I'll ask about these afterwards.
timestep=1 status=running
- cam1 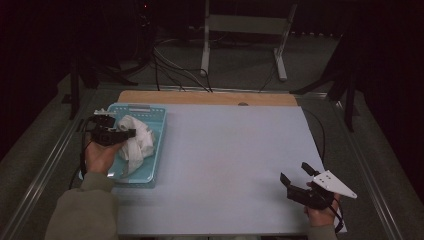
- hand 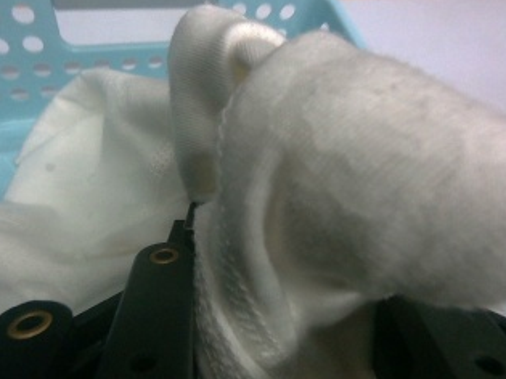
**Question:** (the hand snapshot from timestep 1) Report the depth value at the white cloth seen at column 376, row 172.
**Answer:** ~5.9 cm

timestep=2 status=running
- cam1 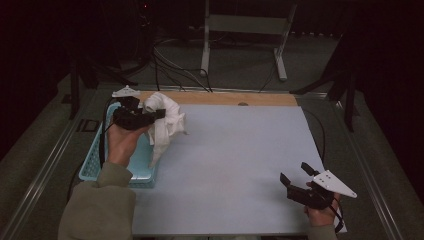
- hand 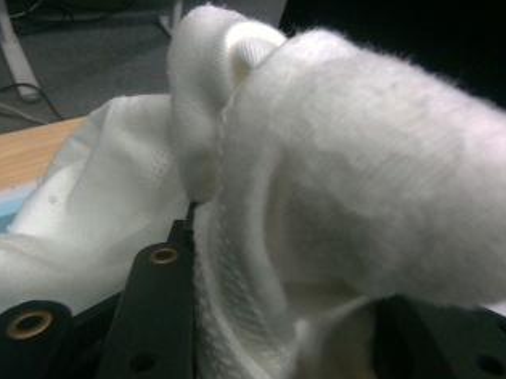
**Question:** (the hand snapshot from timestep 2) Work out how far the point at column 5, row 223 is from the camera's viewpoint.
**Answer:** ~21.6 cm

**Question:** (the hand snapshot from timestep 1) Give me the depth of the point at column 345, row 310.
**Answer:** ~7.4 cm

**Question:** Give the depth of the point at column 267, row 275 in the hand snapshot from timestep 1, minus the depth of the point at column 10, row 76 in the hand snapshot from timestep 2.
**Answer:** -123.6 cm

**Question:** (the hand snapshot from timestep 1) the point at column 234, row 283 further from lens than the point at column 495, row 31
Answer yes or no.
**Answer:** no

